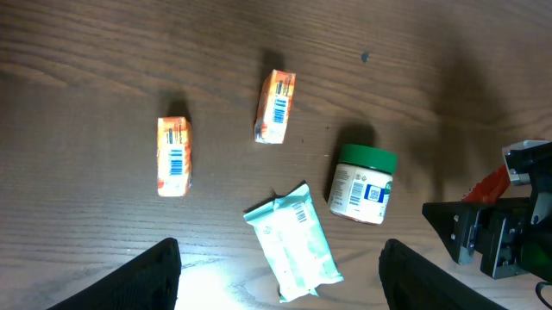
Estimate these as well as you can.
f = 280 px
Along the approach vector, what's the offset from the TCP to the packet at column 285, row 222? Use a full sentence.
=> Along the gripper's pointing direction, the packet at column 285, row 222 lies ahead of the fingertips by 189 millimetres.
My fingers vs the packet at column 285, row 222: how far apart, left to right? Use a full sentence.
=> With respect to the gripper tips, the lateral displacement of the packet at column 285, row 222 is 9 millimetres right.
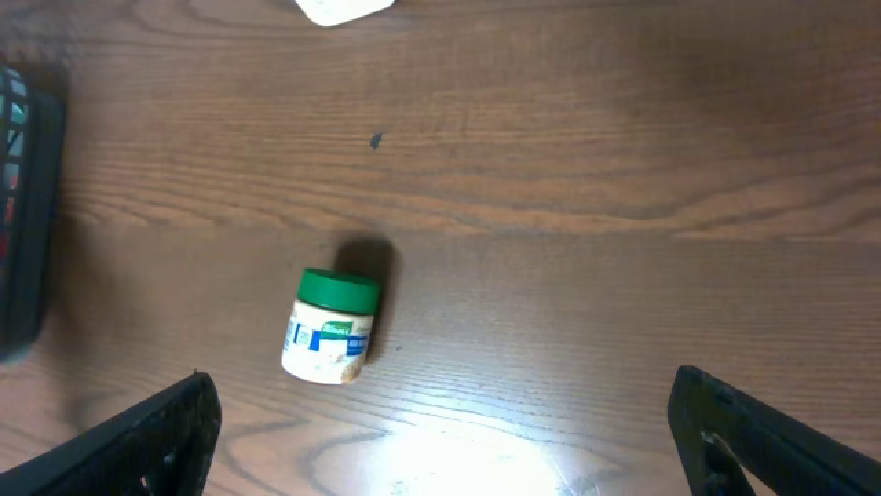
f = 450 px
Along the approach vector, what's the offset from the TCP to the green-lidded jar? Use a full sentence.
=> Along the gripper's pointing direction, the green-lidded jar lies ahead of the fingertips by 230 millimetres.
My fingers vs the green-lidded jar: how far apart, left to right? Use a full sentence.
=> With respect to the gripper tips, the lateral displacement of the green-lidded jar is 78 millimetres left.
